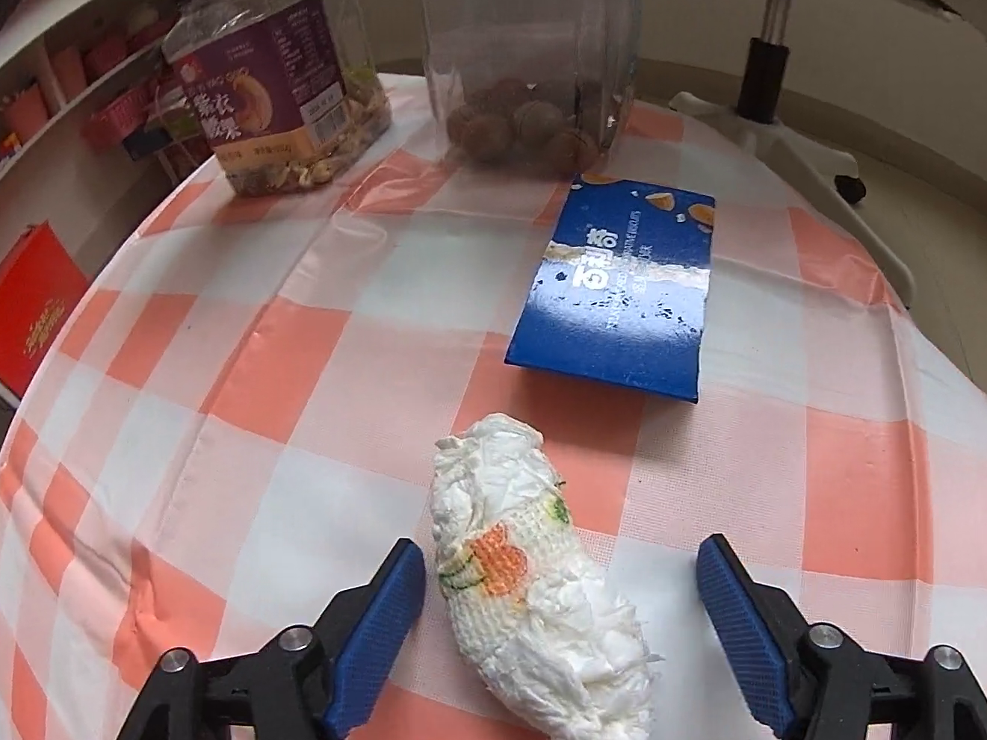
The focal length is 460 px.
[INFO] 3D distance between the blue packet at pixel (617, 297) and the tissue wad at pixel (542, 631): 9.6cm.
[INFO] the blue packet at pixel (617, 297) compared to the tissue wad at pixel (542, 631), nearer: The tissue wad.
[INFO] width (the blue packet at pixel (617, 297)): 5.2cm.
